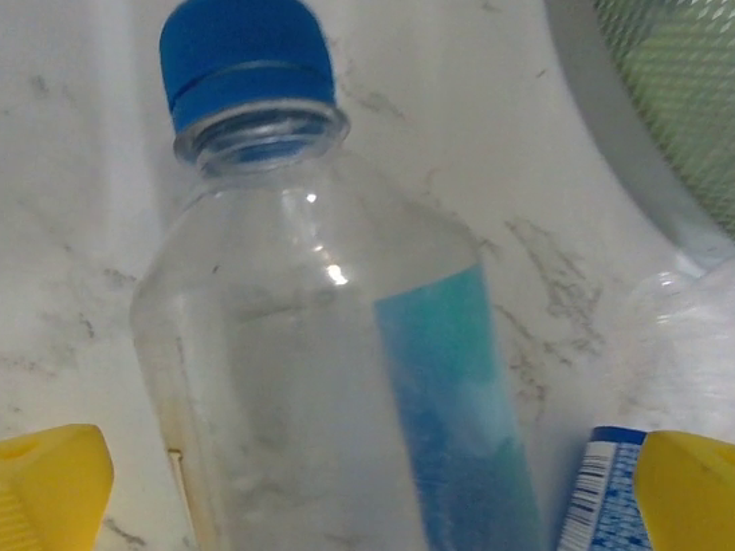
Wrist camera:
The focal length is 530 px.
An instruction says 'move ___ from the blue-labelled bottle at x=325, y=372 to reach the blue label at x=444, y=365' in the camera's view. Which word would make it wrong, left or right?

left

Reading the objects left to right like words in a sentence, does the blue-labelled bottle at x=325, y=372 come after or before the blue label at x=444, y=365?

before

